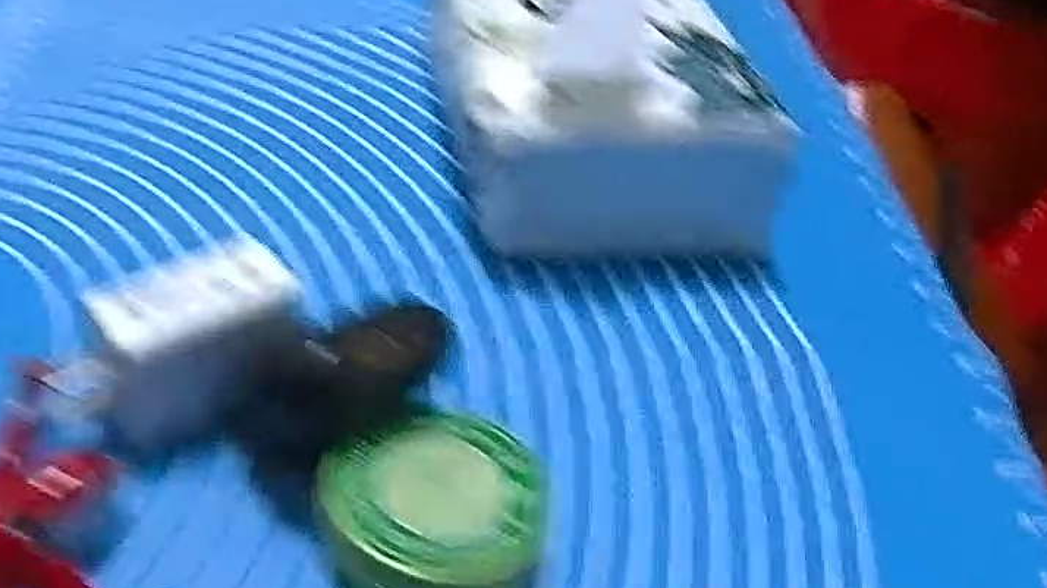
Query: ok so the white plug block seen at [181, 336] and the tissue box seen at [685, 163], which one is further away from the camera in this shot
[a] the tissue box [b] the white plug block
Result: [a] the tissue box
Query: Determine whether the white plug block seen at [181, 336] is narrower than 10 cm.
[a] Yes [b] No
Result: [a] Yes
